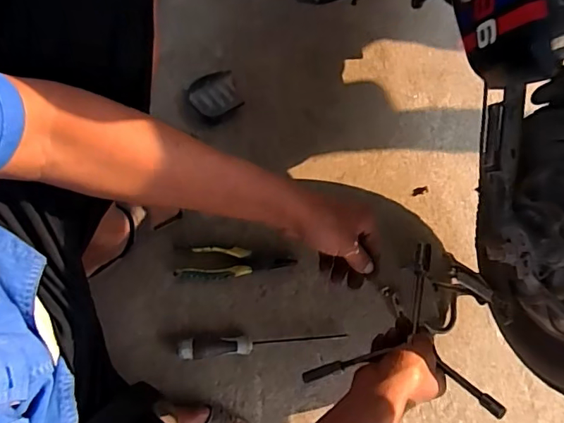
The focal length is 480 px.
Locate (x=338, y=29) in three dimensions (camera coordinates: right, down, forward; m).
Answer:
(0.101, -0.327, 0.862)

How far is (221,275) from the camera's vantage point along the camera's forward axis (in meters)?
0.732

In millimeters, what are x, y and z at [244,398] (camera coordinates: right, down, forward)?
(-54, 274, 704)

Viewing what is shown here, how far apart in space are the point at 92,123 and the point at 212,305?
16.03 inches

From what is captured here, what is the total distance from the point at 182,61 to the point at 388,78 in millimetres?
353

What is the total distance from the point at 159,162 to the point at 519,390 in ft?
2.181

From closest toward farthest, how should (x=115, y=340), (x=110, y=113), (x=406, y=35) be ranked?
1. (x=110, y=113)
2. (x=115, y=340)
3. (x=406, y=35)

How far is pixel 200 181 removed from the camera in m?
0.435

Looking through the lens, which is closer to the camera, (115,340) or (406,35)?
(115,340)

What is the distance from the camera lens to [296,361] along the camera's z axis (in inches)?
28.47

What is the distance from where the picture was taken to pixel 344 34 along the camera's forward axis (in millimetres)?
860

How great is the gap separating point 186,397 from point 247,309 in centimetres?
15.1

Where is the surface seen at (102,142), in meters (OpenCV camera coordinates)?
(-0.146, -0.056, 0.390)

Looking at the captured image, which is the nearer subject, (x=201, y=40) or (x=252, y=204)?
(x=252, y=204)

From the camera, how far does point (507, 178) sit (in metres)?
0.570

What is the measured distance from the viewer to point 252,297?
2.412 ft

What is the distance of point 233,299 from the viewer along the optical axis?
2.404 feet

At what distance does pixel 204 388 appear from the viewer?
27.53 inches

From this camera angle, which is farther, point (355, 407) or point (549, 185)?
point (549, 185)

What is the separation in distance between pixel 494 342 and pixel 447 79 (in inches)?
17.88

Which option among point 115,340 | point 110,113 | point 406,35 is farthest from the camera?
point 406,35

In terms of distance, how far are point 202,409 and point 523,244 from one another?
46.5cm

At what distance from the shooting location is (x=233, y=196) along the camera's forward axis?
0.451 meters
